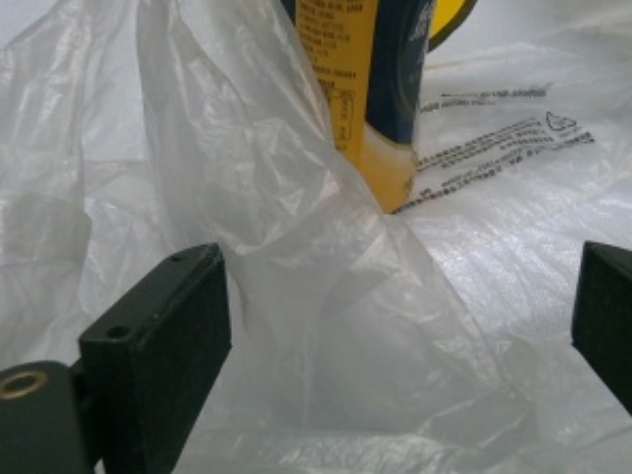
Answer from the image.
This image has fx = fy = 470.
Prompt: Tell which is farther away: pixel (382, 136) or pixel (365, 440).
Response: pixel (382, 136)

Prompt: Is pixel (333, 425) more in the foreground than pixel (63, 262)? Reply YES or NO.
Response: YES

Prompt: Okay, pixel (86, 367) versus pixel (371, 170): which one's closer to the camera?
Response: pixel (86, 367)

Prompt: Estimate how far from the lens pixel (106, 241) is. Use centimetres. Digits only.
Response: 19.2

